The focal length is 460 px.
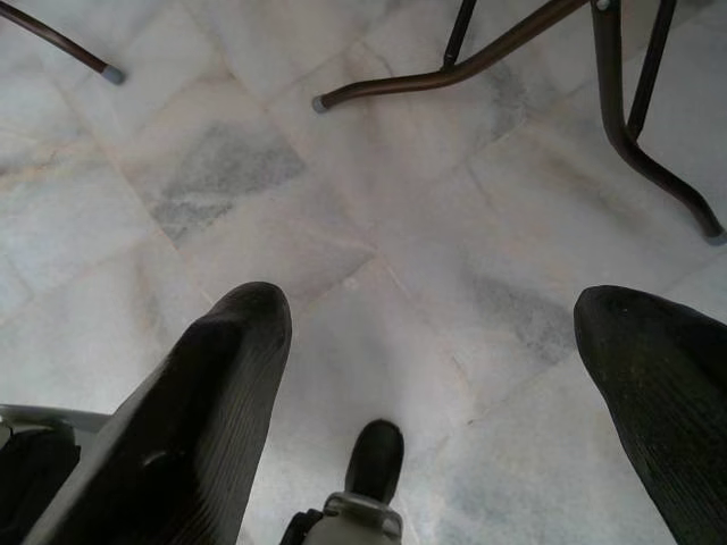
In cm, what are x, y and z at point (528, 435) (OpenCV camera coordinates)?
(23.1, 23.1, 63.7)

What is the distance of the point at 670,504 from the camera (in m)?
0.072

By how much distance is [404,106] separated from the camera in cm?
74.7

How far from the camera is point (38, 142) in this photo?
80.8cm

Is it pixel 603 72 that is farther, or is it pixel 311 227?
pixel 311 227

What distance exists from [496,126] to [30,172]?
799mm

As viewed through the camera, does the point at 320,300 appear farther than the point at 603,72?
Yes

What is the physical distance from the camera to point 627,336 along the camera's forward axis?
0.261ft

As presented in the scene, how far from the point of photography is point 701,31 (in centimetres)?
75.6

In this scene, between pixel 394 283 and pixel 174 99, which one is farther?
pixel 174 99

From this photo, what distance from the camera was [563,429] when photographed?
0.635 m

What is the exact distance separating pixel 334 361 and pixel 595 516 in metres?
0.410

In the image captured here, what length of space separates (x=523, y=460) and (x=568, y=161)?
0.448m

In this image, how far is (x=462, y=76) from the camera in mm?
558

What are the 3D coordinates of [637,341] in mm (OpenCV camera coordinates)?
(46, 12, 77)

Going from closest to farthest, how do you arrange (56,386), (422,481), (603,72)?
(603,72) < (422,481) < (56,386)

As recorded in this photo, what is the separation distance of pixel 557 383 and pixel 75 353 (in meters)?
0.734

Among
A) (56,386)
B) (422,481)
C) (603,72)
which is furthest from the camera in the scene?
(56,386)

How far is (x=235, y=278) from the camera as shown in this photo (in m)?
0.718

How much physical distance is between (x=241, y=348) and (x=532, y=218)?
68.7 centimetres

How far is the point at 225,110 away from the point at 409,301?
1.482 feet

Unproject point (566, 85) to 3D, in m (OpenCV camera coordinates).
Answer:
(0.327, -0.297, 0.732)

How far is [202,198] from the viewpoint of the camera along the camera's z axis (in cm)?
75.0
